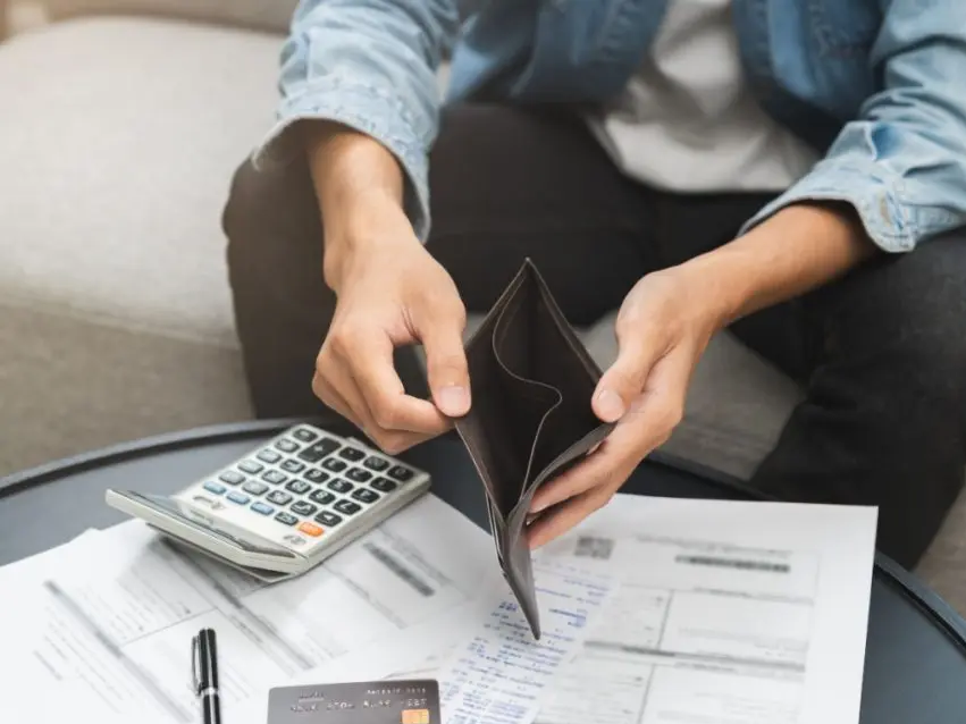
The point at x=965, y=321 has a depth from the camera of 1131 mm.
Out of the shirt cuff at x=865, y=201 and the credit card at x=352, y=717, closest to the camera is the credit card.
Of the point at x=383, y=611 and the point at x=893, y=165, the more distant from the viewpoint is the point at x=893, y=165.
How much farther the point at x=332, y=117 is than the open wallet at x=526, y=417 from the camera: 210 mm.
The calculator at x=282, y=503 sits 1052 mm from the camera.
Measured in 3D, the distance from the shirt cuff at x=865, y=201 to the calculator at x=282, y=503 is 394 mm.
